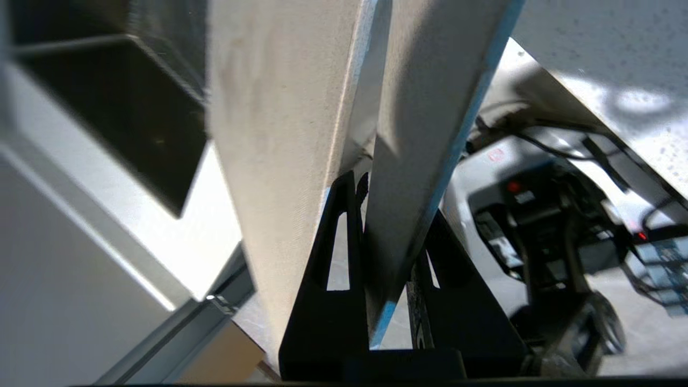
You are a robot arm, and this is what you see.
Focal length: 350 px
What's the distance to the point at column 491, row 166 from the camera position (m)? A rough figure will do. 0.87 m
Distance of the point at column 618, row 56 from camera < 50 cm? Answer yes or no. yes
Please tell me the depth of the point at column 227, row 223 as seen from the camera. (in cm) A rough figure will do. 51 cm
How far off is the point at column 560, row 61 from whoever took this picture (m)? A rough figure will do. 0.24 m
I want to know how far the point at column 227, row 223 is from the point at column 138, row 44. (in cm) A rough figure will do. 50 cm
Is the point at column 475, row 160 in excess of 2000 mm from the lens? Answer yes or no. no
